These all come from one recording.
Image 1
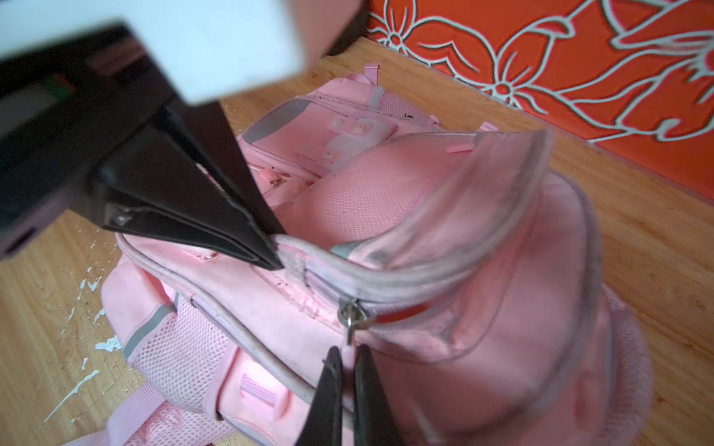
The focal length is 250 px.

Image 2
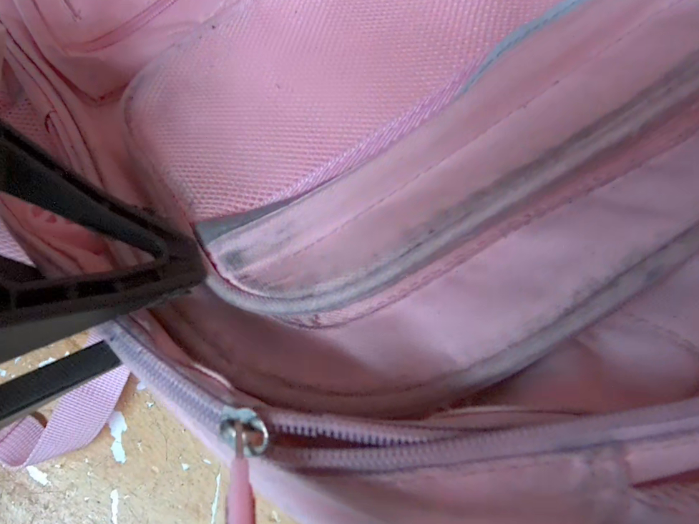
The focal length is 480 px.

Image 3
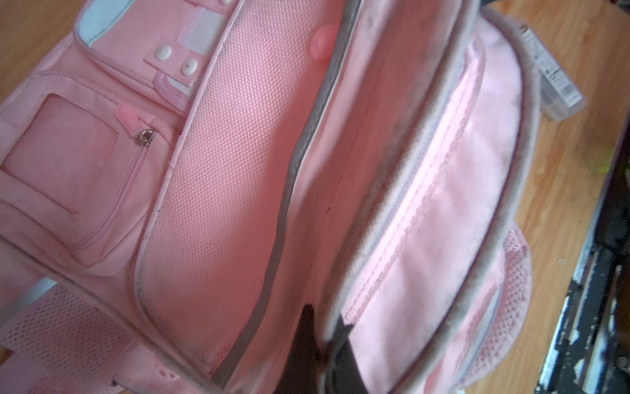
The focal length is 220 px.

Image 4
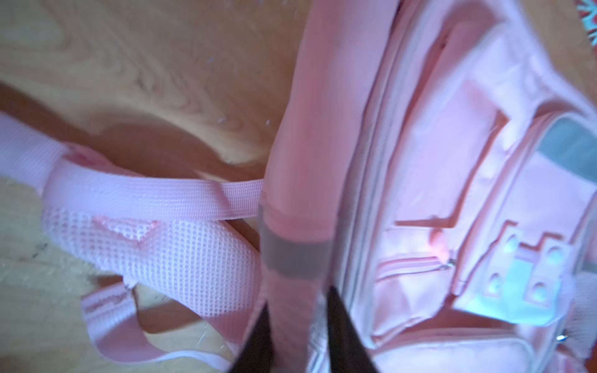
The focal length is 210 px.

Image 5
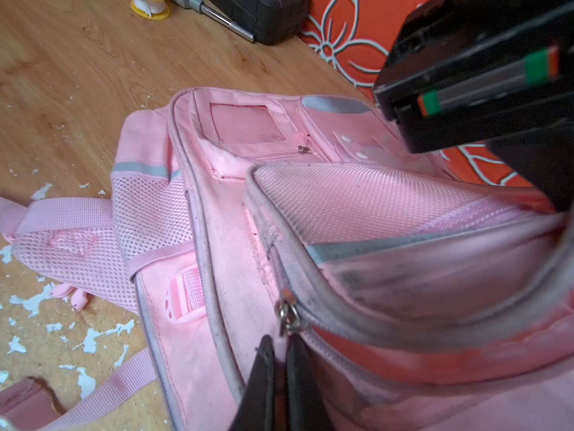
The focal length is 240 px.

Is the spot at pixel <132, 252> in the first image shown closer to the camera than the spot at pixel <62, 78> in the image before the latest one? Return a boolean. False
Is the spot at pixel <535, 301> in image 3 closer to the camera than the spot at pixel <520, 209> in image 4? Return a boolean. False
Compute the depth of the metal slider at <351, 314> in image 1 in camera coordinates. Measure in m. 0.089
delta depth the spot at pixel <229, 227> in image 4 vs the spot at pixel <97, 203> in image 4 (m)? 0.041
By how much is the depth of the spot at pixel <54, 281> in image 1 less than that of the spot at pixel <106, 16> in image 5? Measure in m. 0.053
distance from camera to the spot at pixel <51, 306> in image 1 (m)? 0.282
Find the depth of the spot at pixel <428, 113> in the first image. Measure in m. 0.420
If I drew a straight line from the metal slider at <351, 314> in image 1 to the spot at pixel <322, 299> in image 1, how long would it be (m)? 0.019
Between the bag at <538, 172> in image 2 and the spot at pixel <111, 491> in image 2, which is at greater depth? spot at pixel <111, 491> in image 2
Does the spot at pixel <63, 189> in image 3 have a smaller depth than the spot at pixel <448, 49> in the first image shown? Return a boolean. True
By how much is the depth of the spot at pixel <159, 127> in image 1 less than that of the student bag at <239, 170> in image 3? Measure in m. 0.033
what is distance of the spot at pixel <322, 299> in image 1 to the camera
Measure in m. 0.104
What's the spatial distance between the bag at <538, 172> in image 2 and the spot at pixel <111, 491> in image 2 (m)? 0.219
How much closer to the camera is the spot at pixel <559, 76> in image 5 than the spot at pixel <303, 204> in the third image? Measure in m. 0.043
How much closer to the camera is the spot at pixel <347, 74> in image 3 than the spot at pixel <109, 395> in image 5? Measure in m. 0.097
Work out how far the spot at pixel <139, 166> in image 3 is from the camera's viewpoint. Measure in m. 0.152
